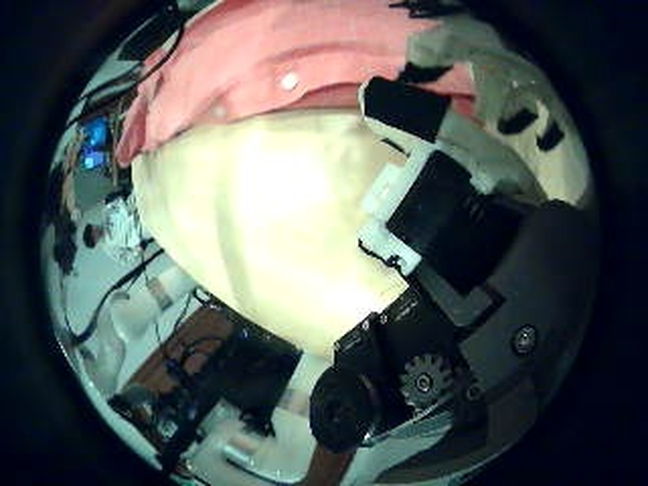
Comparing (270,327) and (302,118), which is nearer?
(302,118)

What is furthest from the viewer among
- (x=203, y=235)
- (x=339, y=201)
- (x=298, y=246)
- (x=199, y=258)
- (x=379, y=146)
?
(x=199, y=258)

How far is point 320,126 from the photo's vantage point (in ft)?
0.327

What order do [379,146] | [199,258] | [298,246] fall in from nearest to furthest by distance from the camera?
1. [379,146]
2. [298,246]
3. [199,258]

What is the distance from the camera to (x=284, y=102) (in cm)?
8.3

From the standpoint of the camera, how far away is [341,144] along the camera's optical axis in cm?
10.1

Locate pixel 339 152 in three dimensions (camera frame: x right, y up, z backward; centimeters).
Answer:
(1.5, 6.4, -10.4)

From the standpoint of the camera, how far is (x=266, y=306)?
0.752 ft

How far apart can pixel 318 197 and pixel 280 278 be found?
0.375 feet

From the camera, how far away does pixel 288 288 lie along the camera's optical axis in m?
0.188

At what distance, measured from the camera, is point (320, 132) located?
0.102 meters

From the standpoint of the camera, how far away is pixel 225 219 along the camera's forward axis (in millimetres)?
177

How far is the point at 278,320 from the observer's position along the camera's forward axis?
0.237 m

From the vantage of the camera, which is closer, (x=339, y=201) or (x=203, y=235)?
(x=339, y=201)

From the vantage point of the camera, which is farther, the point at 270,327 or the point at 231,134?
the point at 270,327

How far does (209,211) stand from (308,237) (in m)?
0.153

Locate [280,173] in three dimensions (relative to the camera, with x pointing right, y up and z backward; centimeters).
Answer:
(-3.4, 5.8, -12.7)

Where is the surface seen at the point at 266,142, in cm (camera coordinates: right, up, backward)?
(-4.7, 8.6, -11.8)

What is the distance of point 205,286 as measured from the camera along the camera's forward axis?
0.303 m

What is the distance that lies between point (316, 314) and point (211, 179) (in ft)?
0.730

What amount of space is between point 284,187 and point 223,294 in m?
0.275

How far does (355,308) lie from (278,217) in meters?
0.132
